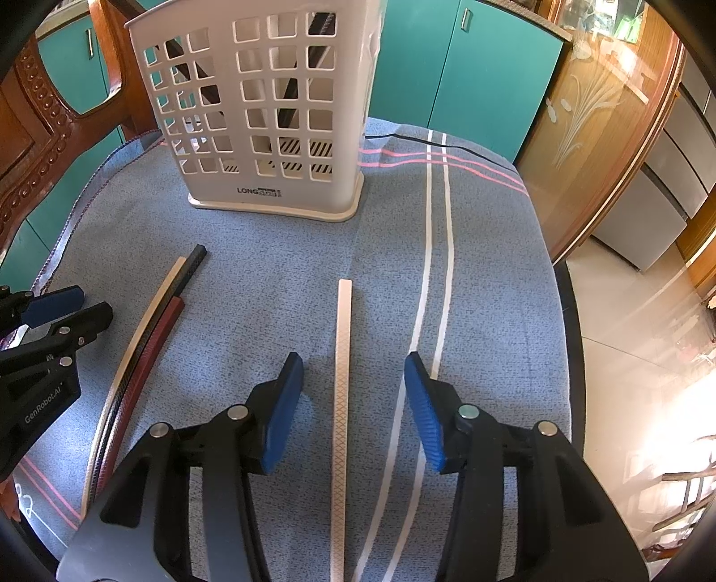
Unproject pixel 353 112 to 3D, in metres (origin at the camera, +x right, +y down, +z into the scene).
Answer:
(0.000, -0.088, 0.116)

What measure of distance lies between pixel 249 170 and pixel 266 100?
5.1 centimetres

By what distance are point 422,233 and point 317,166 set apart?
0.08 meters

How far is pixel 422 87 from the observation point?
2.804 ft

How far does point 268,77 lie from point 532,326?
0.621 ft

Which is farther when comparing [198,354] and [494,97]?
[494,97]

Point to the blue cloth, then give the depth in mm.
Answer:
(278, 278), 149 mm

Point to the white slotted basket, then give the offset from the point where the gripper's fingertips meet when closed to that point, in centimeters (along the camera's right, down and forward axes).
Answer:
(269, 112), offset (-4.4, -12.8, -1.4)

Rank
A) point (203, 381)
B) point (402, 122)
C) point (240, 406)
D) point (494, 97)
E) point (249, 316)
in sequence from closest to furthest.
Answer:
point (240, 406)
point (203, 381)
point (249, 316)
point (494, 97)
point (402, 122)

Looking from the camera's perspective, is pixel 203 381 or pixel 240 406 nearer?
pixel 240 406

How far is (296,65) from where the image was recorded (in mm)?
95

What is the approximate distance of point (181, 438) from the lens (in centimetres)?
6.5

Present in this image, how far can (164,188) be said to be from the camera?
0.18 meters

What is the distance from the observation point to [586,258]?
871 mm

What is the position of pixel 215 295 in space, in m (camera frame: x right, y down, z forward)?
(-0.077, 0.003, 0.140)

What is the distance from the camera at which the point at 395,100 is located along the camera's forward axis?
0.94 meters

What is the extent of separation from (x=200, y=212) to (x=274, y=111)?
0.10m

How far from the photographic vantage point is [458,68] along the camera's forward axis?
0.74 meters

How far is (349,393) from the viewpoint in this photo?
0.388 feet
